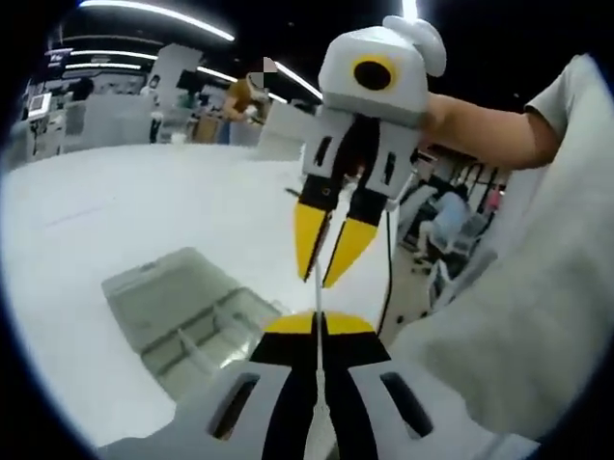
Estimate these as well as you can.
**Question:** I'd like the distance from the camera to point x=305, y=98. No need to be exact. Reply in plain English.
**Answer:** Around 165 inches.

**Question:** How distant is point x=284, y=216 from point x=461, y=207? No need to be exact. Reply in plain English.
**Answer:** I'd say 85 inches.

**Question:** Which is closer to the camera if you compare point x=216, y=242 and point x=376, y=263? Reply in plain English.
**Answer:** Point x=216, y=242, it seems.

**Question:** Work out how far point x=295, y=272 is from the camera's viewpoint. No need to be exact. Reply in plain English.
**Answer:** The depth is 15 inches.

**Question:** Which is at less depth: point x=461, y=207 or point x=162, y=172? Reply in plain English.
**Answer:** point x=162, y=172

